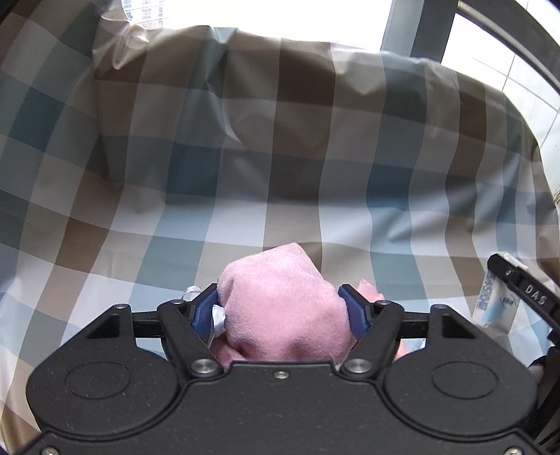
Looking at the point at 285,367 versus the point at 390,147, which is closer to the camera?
the point at 285,367

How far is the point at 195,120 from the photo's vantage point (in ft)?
0.876

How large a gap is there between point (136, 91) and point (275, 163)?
19.0 cm

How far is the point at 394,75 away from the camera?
0.258 m

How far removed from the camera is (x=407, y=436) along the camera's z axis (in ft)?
0.114

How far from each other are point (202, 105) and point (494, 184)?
44.8cm

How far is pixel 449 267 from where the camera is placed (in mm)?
292

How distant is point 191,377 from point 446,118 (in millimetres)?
382

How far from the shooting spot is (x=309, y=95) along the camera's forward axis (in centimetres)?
26.7

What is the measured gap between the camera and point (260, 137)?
0.949 feet

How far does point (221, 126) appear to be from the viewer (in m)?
0.277

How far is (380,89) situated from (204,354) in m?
0.311

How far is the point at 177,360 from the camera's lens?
0.206 ft

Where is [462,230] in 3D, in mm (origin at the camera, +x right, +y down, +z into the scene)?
(270, 4, 326)

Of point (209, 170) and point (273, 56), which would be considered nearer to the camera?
point (273, 56)

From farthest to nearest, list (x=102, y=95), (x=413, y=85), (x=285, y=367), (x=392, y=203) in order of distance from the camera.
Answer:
(x=392, y=203), (x=413, y=85), (x=102, y=95), (x=285, y=367)

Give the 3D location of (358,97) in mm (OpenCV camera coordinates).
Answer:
(87, -150, 265)
